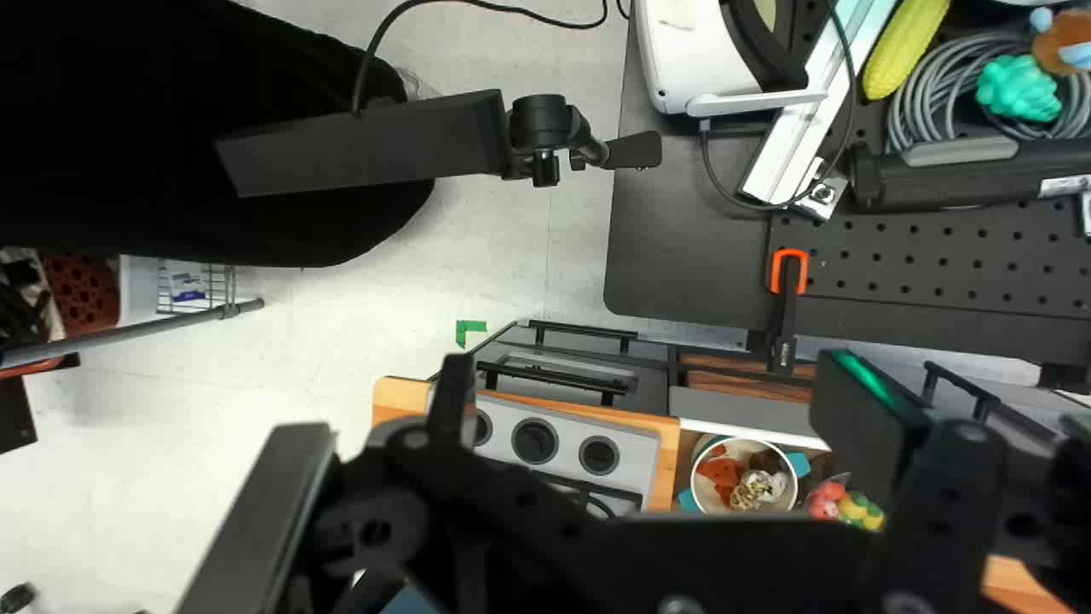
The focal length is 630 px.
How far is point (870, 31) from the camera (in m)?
0.492
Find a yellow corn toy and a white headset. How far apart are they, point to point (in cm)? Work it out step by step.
Yellow corn toy: pixel (905, 48), depth ≈ 48.5 cm
White headset: pixel (708, 50), depth ≈ 50.6 cm
Difference in the image plane ≈ 14.7 cm
Depth difference = 50.6 - 48.5 = 2.1 cm
Total distance = √(difference in the image plane² + depth difference²) = √(14.7² + 2.1²) = 14.8 cm
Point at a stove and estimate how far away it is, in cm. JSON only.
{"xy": [566, 465], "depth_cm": 78.7}
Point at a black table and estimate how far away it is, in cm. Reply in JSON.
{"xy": [937, 273], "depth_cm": 53.4}
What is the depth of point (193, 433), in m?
1.657
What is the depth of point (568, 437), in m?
0.782
